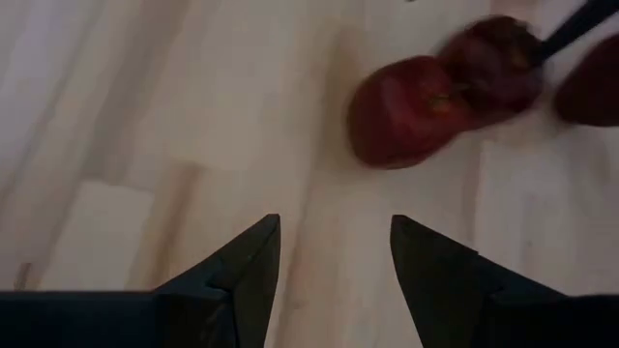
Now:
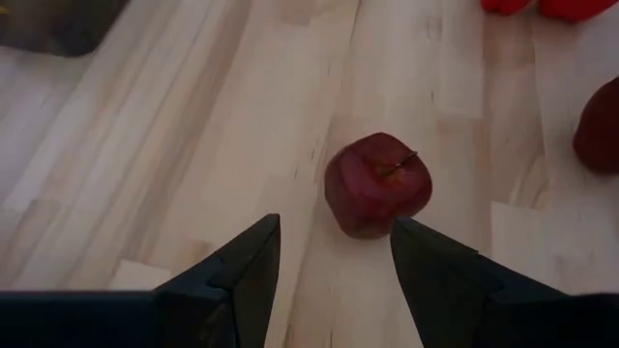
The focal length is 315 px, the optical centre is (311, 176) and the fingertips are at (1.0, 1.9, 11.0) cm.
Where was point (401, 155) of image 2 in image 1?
[445, 85]
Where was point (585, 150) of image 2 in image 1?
[567, 102]
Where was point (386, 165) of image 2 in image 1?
[430, 93]
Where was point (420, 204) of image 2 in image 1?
[452, 139]
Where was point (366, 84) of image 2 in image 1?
out of view
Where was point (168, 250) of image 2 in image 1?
[148, 171]
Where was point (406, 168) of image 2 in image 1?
[450, 101]
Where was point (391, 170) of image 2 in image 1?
[432, 100]
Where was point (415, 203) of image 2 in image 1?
[449, 138]
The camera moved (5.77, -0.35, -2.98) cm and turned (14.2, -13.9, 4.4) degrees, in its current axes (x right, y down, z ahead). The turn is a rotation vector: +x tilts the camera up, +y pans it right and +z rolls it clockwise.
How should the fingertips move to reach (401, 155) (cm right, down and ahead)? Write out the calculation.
Same point in image 1: (445, 85)
Lens distortion: small
With the camera's turn undone = (445, 85) rotated by (-14.2, 13.9, -4.4) degrees = (533, 145)
Disparity in x = 533 - 401 = 132 px
Pixels from centre = 533 - 311 = 222 px
Depth = (focal length × move right - pixels from centre × move ahead) / disparity = (315 × 5.77 - 222 × (-2.98)) / 132 = (1817.55 - (-661.56)) / 132 = 2479.11 / 132 = 18.8 cm
Right of the camera = (x - centre x) × depth / focal length = (401 - 311) × 18.8 / 315 = 5.4 cm
Down from the camera = (y - centre y) × depth / focal length = (155 - 176) × 18.8 / 315 = -1.3 cm
From the fingertips = (right, down, depth) - fingertips = (5.4, -1.3, 18.8) - (1.0, 1.9, 11.0) = (4.4, -3.2, 7.8) cm
Is that point where the fingertips would close? no
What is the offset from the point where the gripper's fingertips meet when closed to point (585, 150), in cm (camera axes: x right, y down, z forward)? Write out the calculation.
Same point in image 1: (567, 102)
Lens distortion: small
With the camera's turn undone = (567, 102) rotated by (-14.2, 13.9, -4.4) degrees = (707, 145)
Disparity in x = 707 - 585 = 122 px
Pixels from centre = 707 - 311 = 396 px
Depth = (focal length × move right - pixels from centre × move ahead) / disparity = (315 × 5.77 - 396 × (-2.98)) / 122 = (1817.55 - (-1180.08)) / 122 = 2997.63 / 122 = 24.6 cm
Right of the camera ≈ 21.7 cm
Down from the camera ≈ -2.1 cm
From the fingertips = (right, down, depth) - fingertips = (21.7, -2.1, 24.6) - (1.0, 1.9, 11.0) = (20.7, -4.0, 13.6) cm
Is that point where the fingertips would close? no
